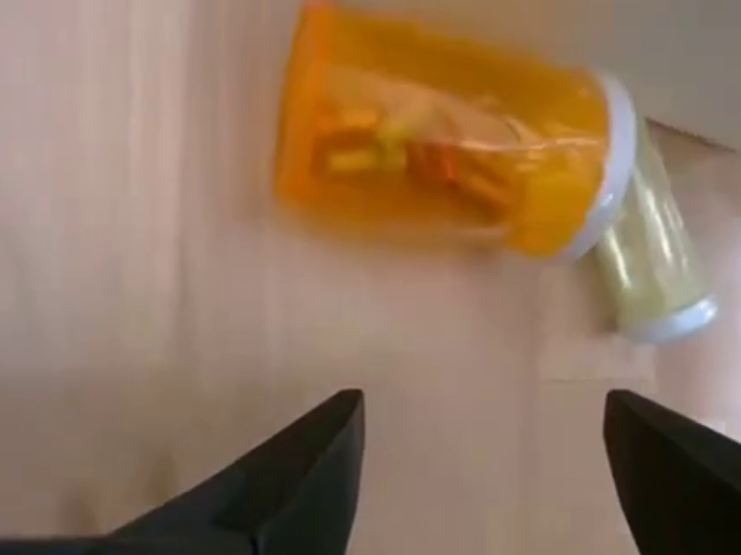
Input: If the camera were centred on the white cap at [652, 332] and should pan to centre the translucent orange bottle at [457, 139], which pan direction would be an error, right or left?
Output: right
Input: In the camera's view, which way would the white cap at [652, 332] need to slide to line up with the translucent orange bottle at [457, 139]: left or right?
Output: left
